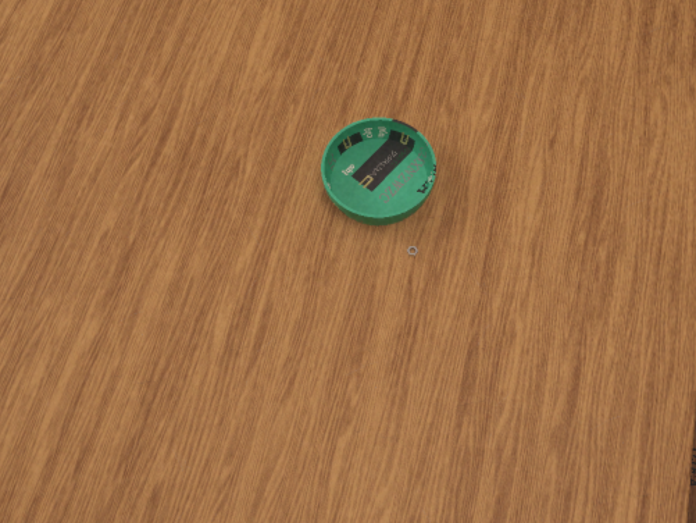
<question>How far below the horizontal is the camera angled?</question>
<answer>66°.</answer>
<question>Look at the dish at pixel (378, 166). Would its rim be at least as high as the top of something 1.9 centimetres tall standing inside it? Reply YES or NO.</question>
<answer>YES.</answer>
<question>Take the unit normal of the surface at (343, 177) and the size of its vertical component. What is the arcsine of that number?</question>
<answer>90°.</answer>
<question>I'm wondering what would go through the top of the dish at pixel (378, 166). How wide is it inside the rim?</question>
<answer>11.2 centimetres.</answer>
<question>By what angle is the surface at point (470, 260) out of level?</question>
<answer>0°.</answer>
